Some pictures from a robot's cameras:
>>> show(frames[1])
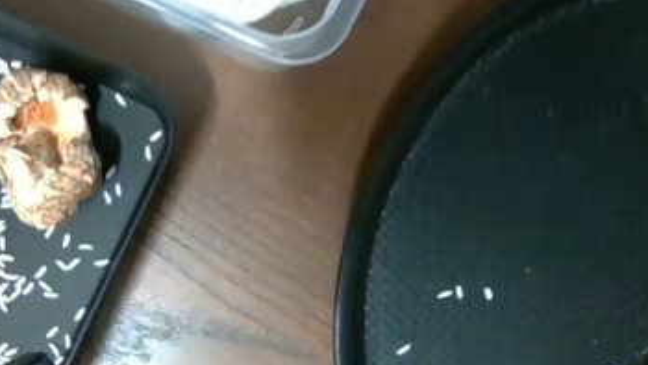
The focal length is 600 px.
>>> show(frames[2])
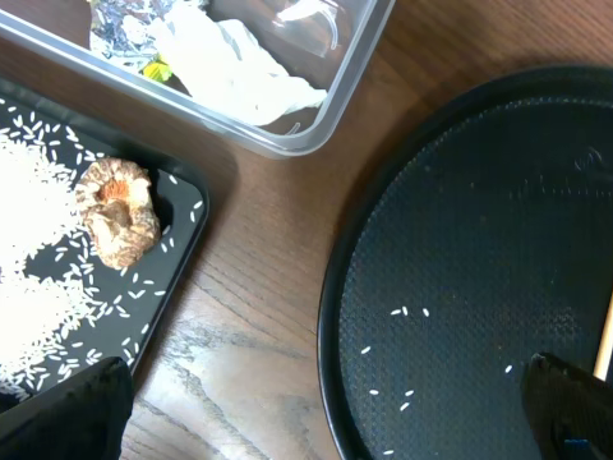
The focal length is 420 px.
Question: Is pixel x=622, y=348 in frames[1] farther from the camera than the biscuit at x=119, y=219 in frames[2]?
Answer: Yes.

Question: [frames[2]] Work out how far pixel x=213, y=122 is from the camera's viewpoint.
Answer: 10.5 in.

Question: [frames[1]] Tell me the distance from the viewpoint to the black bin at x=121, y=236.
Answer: 10.5 in.

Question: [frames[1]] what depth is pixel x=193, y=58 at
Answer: 10.7 in.

